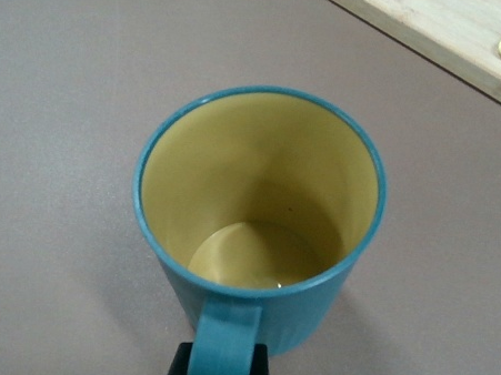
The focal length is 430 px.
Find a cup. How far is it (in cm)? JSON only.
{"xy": [262, 208], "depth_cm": 22.2}
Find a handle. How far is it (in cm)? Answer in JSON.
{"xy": [223, 346], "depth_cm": 12.6}
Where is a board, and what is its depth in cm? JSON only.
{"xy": [444, 14], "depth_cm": 31.0}
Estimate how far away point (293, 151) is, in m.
0.177
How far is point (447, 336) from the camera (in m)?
0.211
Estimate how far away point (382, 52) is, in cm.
31.2
